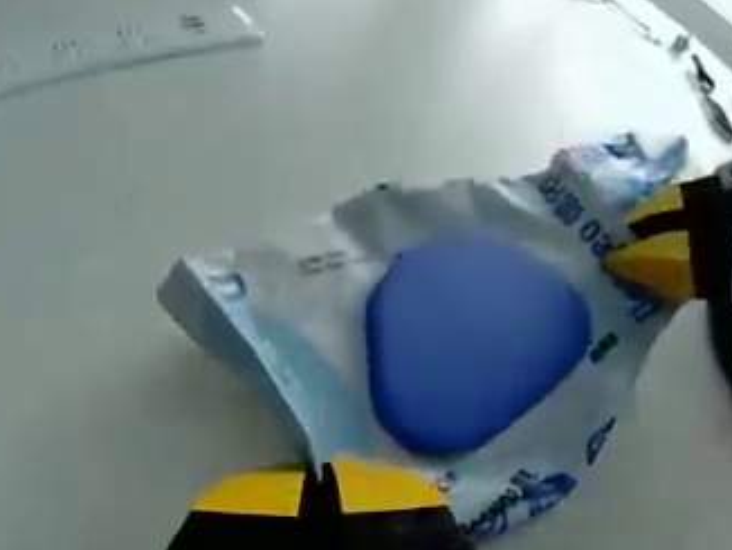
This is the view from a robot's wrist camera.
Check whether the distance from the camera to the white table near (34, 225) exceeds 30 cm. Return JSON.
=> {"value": false}
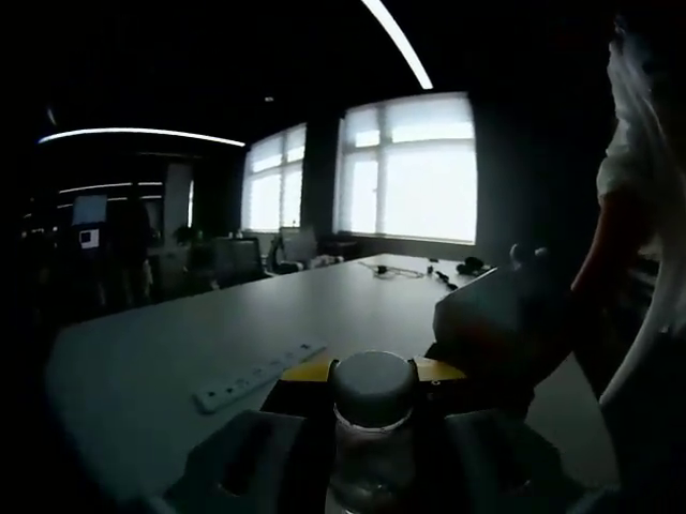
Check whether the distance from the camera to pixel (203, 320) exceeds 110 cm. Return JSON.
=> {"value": false}
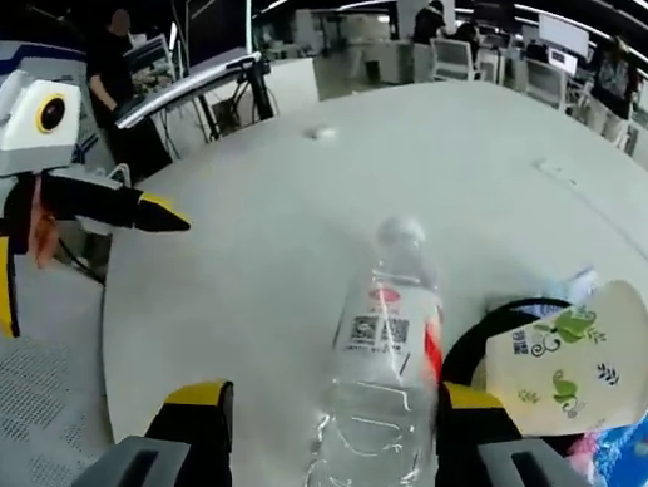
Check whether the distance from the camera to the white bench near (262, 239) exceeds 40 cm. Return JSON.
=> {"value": false}
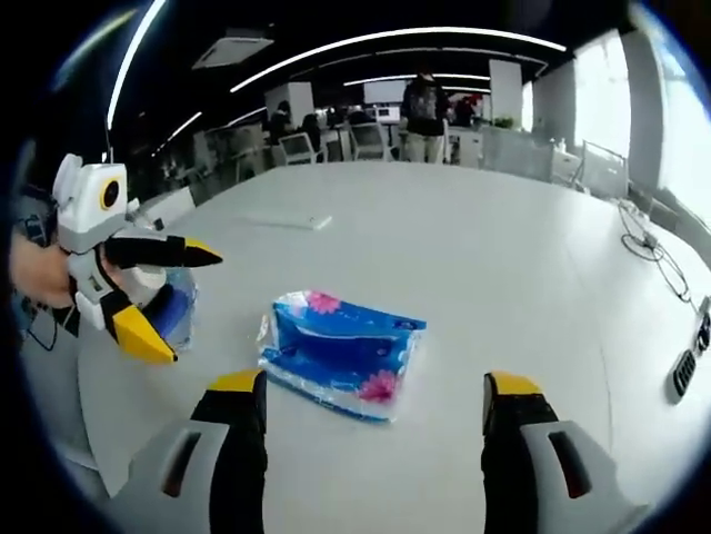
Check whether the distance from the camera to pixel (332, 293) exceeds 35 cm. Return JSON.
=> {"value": false}
